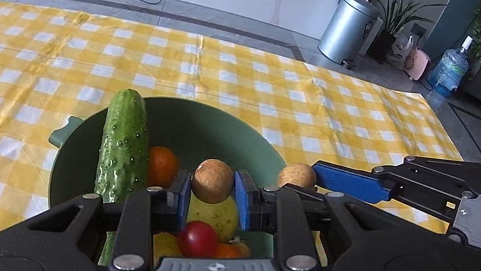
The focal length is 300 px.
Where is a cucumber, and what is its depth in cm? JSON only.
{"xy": [123, 156], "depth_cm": 18.9}
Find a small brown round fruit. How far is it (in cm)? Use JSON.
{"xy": [213, 178], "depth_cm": 14.5}
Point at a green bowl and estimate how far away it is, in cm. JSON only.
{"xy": [198, 132], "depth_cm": 29.1}
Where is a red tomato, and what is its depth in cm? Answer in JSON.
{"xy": [198, 241], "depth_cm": 18.8}
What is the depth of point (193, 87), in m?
0.425
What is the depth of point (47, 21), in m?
0.446
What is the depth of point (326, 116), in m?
0.469
